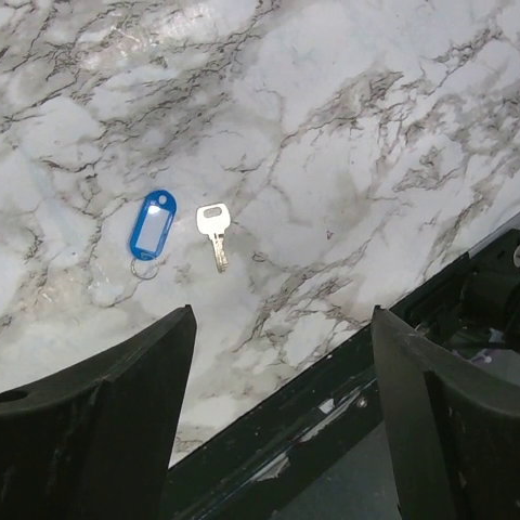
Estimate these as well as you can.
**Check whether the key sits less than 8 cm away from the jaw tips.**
no

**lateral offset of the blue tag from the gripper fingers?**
The arm's lateral step to align the jaws with the blue tag is 9.0 cm left.

